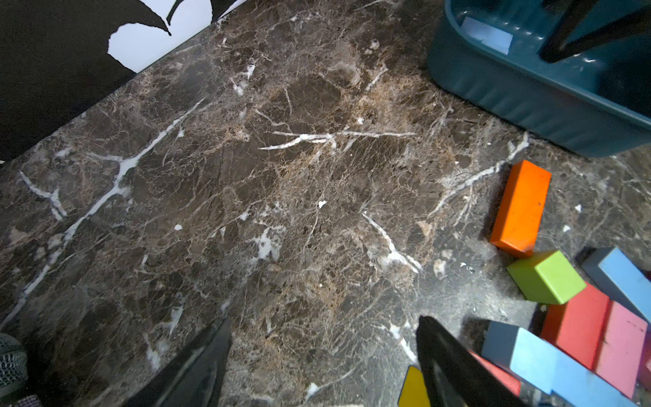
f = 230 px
Q: fingertip offset to the red block at pixel (573, 327) in gripper frame, in millimeters?
right: 204, down: 82, forward: 57
Lateral offset, tool tip to the low blue block at pixel (579, 386), in millimeters?
right: 195
Quick one: depth of the low blue block at pixel (579, 386), in millimeters?
171
Up or down from the gripper's aim in the wrist cam: how far to the low blue block at pixel (579, 386), in millimeters?
down: 108
